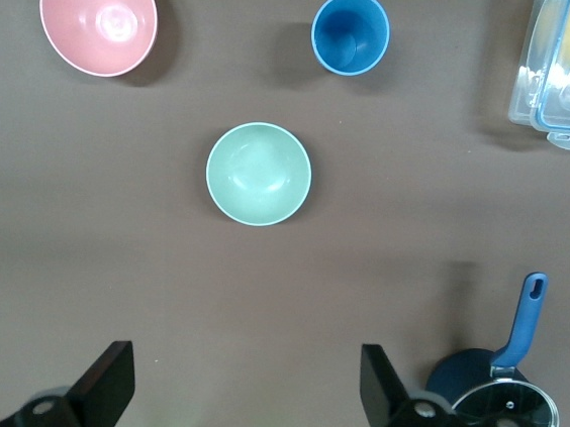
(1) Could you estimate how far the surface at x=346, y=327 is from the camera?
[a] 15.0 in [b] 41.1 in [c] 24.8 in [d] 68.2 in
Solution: c
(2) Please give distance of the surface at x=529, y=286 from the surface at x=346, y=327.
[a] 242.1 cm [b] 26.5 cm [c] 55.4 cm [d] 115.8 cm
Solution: b
